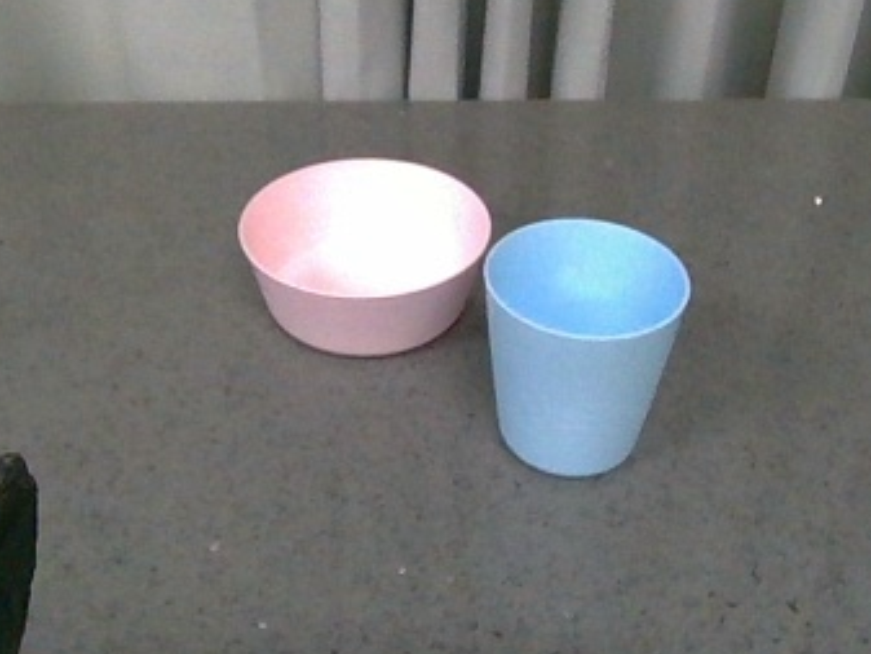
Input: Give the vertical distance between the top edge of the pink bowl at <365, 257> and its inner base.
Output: 4.4 cm
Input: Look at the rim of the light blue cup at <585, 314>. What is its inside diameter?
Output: 7.2 cm
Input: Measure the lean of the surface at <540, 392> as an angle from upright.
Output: 8 deg
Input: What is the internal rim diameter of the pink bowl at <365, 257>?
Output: 11.2 cm
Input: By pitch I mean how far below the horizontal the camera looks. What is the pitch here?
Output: 38 deg
